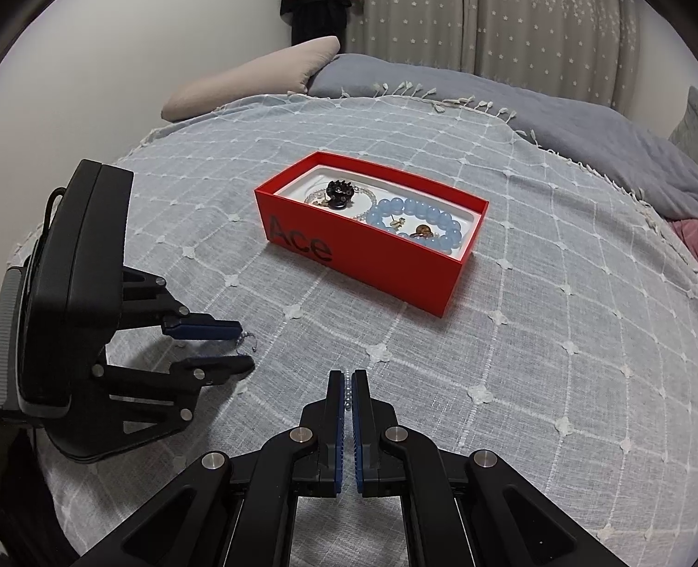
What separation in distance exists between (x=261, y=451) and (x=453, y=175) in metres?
0.39

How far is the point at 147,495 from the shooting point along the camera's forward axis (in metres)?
0.11

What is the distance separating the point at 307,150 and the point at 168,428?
42.7 centimetres

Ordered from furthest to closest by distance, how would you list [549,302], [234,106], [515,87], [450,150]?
1. [515,87]
2. [234,106]
3. [450,150]
4. [549,302]

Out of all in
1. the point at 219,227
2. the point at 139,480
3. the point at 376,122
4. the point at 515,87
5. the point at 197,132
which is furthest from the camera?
the point at 515,87

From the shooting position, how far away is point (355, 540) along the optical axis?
0.342 ft

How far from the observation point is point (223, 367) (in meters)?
0.16

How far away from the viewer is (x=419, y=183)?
0.784 feet

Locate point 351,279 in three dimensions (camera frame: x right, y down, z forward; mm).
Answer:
(2, -3, 233)

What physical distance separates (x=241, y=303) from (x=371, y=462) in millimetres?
180

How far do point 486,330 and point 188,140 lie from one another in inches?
28.91

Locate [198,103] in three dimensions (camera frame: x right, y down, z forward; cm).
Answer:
(-49.7, -61.6, 71.8)

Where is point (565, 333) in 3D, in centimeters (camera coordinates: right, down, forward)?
(18.3, 3.8, 18.7)

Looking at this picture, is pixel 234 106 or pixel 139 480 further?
pixel 234 106

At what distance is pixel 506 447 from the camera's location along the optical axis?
5.28 inches

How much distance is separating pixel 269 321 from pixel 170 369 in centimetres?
8.6

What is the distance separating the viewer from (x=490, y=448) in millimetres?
135

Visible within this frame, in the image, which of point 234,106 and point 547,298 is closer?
point 547,298

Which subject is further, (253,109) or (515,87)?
(515,87)

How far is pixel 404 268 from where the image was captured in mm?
193

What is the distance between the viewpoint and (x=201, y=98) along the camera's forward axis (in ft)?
2.33

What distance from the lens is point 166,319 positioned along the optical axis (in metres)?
0.15

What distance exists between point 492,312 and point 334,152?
335 mm
